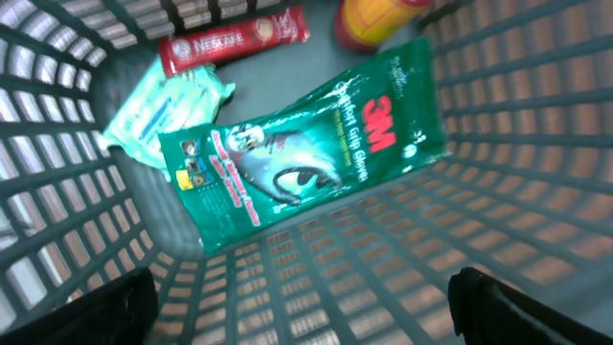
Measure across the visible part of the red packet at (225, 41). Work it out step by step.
Actual size: about 14.9 cm
Edge pixels: (161, 58), (304, 22)
Size in pixels = sqrt((304 - 161)^2 + (58 - 22)^2) = 147 px
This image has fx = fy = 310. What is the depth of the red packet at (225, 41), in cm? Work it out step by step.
Distance = focal length * actual size / size in pixels = 310 * 14.9 / 147 = 31.4 cm
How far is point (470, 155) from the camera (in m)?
0.332
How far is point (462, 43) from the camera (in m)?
0.302
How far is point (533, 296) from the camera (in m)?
0.178
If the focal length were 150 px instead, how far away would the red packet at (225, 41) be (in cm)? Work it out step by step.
Distance = focal length * actual size / size in pixels = 150 * 14.9 / 147 = 15.2 cm
